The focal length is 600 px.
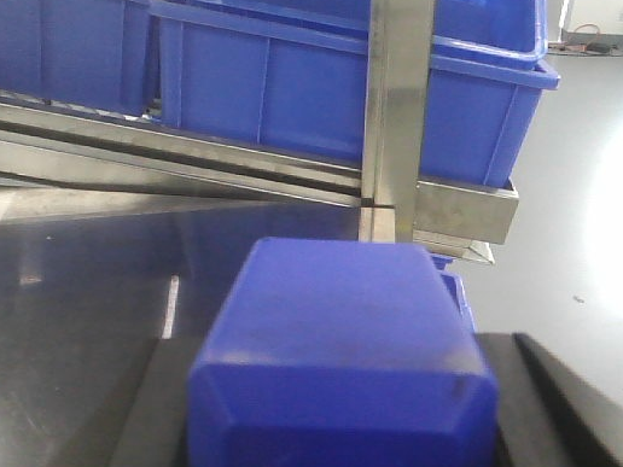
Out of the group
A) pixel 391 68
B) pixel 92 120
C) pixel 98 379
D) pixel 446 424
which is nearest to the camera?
pixel 446 424

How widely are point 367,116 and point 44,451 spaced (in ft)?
1.455

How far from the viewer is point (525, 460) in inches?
3.08

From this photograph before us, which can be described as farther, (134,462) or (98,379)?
(98,379)

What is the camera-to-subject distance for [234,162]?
737 mm

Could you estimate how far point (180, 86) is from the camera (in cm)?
73.2

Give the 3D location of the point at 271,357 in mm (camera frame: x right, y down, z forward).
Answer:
(-5, 16, 78)

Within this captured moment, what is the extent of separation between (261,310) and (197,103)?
68.4cm

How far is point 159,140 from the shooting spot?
28.85 inches

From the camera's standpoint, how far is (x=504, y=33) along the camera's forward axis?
831 mm

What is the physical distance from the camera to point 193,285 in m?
0.548

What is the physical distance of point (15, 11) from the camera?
0.746 m

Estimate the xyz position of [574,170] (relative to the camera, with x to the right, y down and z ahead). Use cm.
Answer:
(112.3, -27.0, 251.8)

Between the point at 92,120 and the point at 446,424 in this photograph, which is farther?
the point at 92,120

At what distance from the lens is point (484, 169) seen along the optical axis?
72.9 centimetres

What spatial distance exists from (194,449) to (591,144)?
3049mm

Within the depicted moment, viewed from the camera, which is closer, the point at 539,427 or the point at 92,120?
the point at 539,427

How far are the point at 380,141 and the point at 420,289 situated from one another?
1.896 feet

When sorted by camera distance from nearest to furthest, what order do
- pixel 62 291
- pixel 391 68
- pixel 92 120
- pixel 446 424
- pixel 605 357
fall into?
1. pixel 446 424
2. pixel 62 291
3. pixel 391 68
4. pixel 92 120
5. pixel 605 357

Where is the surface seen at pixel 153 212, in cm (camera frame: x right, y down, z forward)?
(-17.5, -2.3, 67.2)

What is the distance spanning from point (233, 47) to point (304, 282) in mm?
645

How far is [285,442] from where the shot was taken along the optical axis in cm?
7.3

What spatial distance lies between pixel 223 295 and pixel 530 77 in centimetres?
40.9
